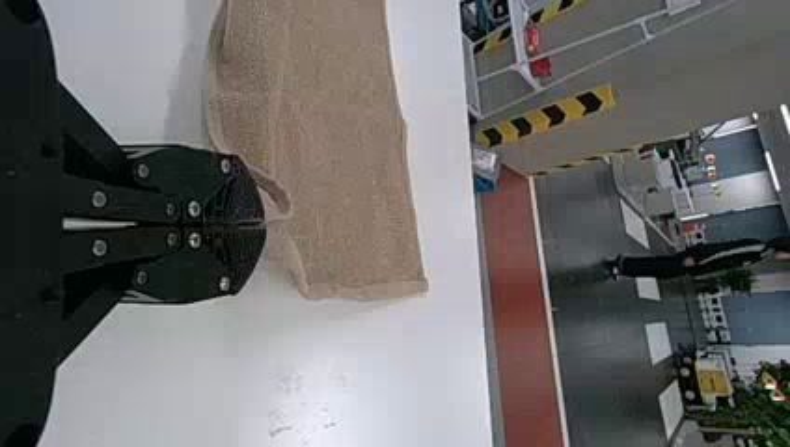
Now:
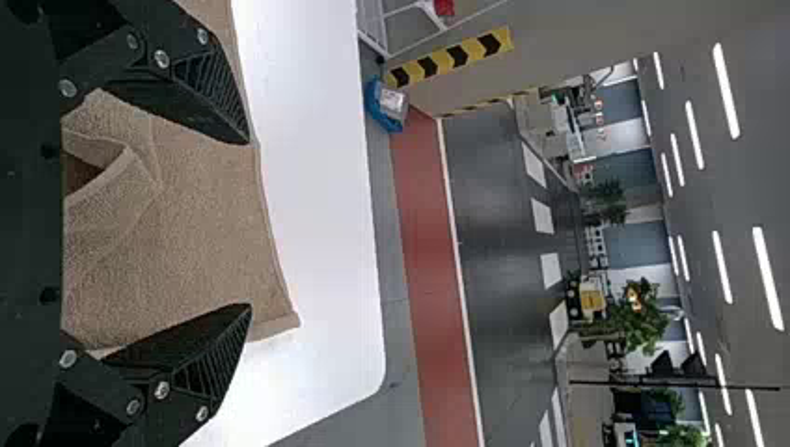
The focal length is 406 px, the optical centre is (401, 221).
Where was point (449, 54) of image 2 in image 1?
[545, 114]
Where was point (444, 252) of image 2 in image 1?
[536, 318]
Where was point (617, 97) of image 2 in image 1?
[733, 149]
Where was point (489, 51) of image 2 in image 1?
[588, 109]
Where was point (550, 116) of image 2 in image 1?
[652, 171]
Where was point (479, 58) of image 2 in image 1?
[578, 116]
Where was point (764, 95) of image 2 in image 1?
out of view
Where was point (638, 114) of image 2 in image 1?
[761, 167]
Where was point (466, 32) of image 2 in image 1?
[563, 92]
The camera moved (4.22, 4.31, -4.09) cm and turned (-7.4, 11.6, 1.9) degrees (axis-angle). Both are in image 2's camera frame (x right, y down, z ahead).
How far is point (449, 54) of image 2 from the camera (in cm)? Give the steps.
Match in image 1: (545, 114)
Lens distortion: small
Without the rotation = (545, 114) rotated by (7.4, -11.6, -1.9) degrees = (457, 59)
Disparity in x = 457 - 449 = 8 px, too small to triangulate
Depth ≈ 232.6 cm
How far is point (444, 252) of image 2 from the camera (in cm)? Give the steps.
Match in image 1: (536, 318)
Lens distortion: small
Without the rotation = (536, 318) rotated by (7.4, -11.6, -1.9) degrees = (450, 258)
Disparity in x = 450 - 444 = 6 px, too small to triangulate
Depth ≈ 297.4 cm
